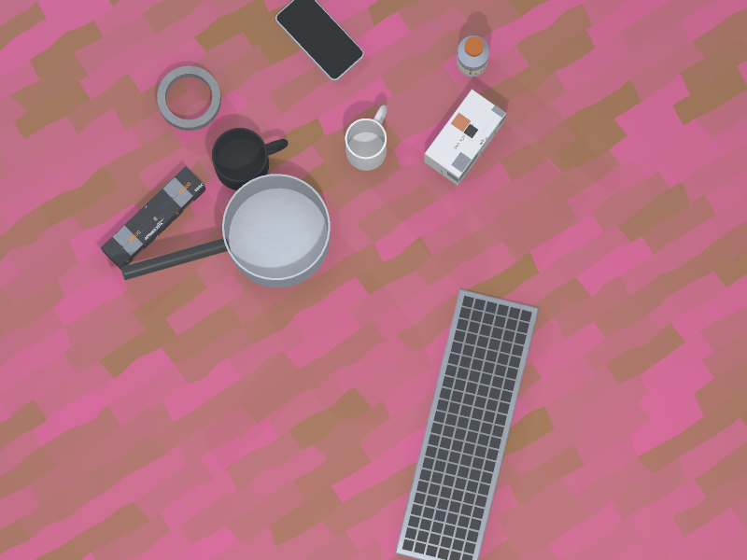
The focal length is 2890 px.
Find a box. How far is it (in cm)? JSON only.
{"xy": [153, 218], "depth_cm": 460.6}
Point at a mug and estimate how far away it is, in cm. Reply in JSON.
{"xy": [367, 142], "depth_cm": 465.8}
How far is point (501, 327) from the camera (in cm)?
459.6
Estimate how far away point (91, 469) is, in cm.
458.1
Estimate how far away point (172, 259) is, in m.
4.521
